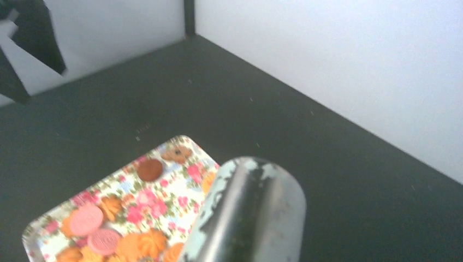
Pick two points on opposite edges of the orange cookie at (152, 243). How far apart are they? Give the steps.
Physical size ≈ 3.9 cm
Endpoints: (138, 240), (166, 246)
Size in pixels = sqrt((166 - 138)^2 + (246 - 240)^2) = 29 px
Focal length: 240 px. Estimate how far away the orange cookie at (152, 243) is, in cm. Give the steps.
Depth = focal length * physical size / size in pixels = 240 * 3.9 / 29 = 32.3 cm
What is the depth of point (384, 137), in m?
0.56
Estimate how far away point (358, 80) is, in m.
0.54
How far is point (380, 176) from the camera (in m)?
0.47
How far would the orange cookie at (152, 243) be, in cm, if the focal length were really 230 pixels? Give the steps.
Depth = focal length * physical size / size in pixels = 230 * 3.9 / 29 = 30.9 cm
